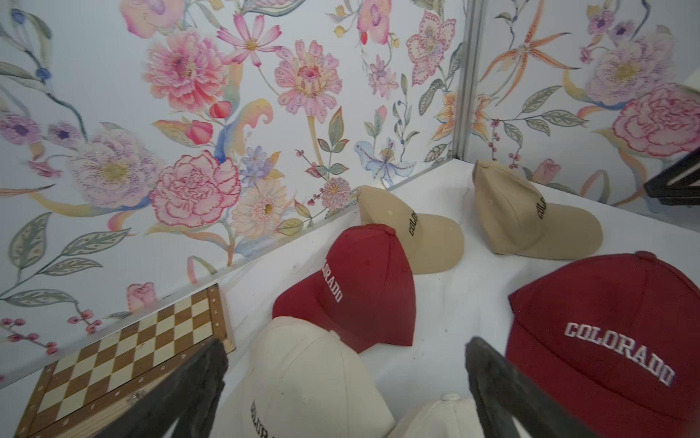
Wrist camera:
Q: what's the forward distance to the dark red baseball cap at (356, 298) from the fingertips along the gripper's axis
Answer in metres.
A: 0.183 m along the approach axis.
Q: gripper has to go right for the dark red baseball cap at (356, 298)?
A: yes
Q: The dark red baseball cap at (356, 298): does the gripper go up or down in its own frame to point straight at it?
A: It's down.
